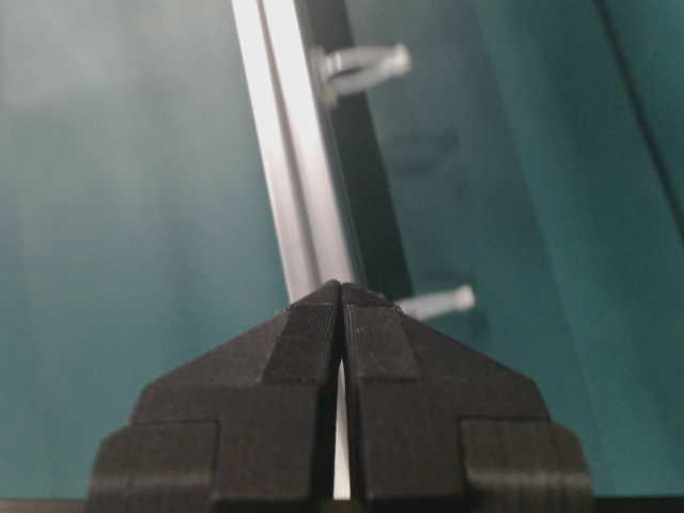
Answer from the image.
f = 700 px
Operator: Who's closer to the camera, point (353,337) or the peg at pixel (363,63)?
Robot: point (353,337)
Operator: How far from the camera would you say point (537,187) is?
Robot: 34.2 centimeters
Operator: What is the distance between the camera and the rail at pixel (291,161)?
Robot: 30.8 centimeters
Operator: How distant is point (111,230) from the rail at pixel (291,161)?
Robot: 12.2 centimeters
